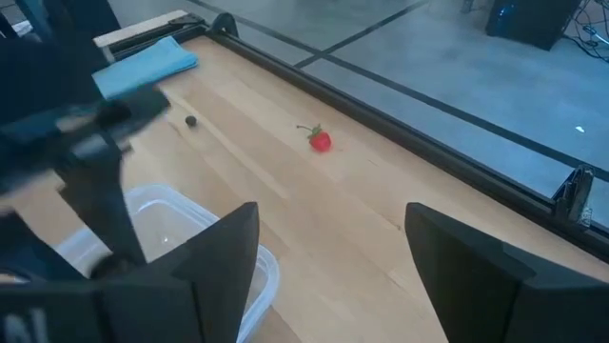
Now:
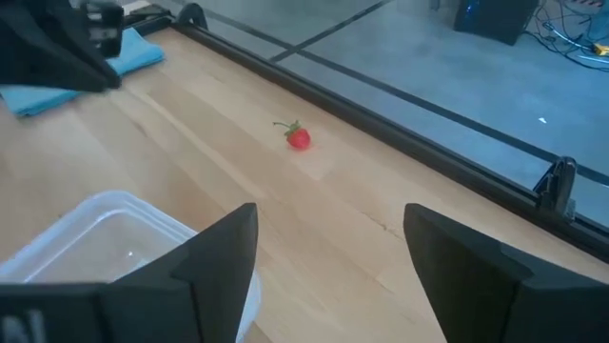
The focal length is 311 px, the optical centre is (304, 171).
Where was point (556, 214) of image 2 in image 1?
[570, 221]
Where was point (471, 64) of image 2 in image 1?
[503, 70]
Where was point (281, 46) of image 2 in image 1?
[308, 51]
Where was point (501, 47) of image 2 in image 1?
[537, 52]
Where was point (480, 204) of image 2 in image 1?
[494, 209]
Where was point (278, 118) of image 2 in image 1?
[301, 122]
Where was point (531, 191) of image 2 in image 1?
[548, 198]
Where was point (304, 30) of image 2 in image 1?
[331, 36]
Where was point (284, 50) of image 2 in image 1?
[310, 55]
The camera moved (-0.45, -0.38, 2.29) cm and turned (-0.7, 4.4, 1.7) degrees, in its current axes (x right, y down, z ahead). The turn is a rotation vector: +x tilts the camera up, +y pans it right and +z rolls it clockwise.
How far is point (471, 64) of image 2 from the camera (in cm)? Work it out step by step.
Same point in image 1: (503, 70)
Lens distortion: small
With the camera's turn undone = (503, 70) rotated by (0.7, -4.4, -1.7) degrees = (469, 65)
Shift in x = 469 - 471 = -2 px, too small to triangulate
Depth ≈ 229.7 cm
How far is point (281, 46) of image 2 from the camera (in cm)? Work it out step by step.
Same point in image 1: (308, 51)
Lens distortion: small
With the camera's turn undone = (308, 51) rotated by (0.7, -4.4, -1.7) degrees = (280, 47)
Shift in x = 280 - 281 = -1 px, too small to triangulate
Depth ≈ 255.1 cm
